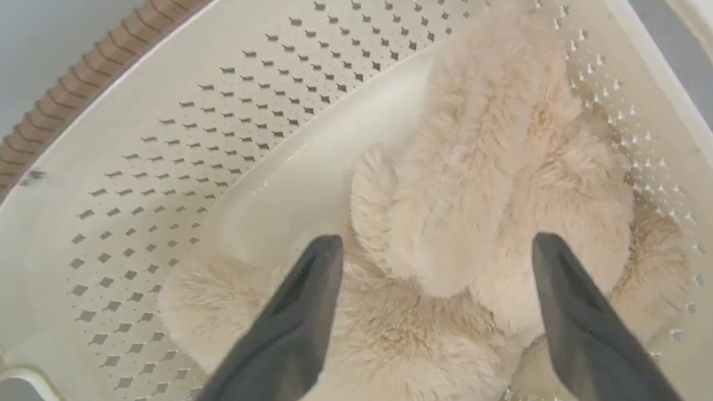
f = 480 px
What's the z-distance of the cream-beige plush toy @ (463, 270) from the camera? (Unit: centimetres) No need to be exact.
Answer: 18 cm.
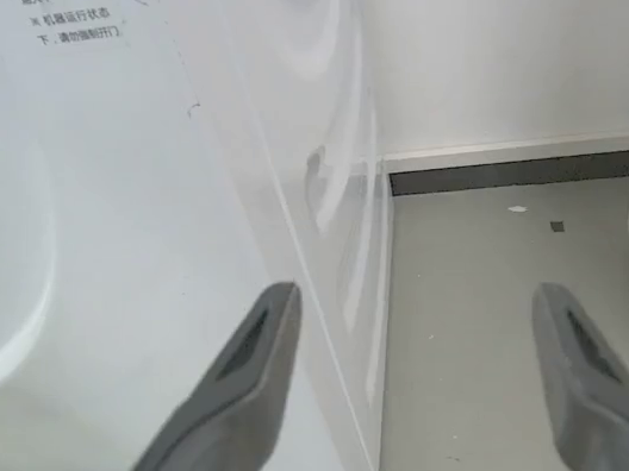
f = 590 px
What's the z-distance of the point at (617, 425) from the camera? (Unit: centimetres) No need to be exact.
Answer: 7 cm.
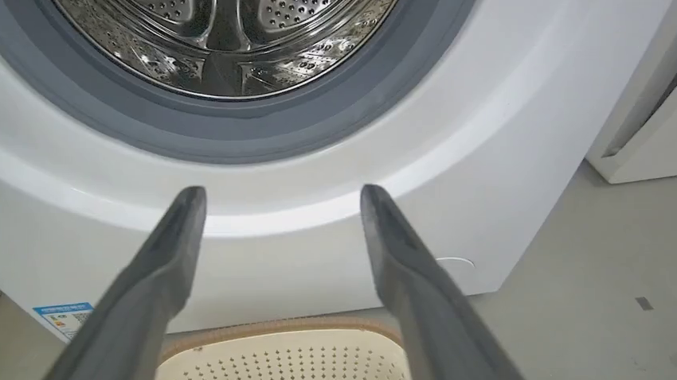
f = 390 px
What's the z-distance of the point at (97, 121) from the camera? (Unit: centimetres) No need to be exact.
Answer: 28 cm.
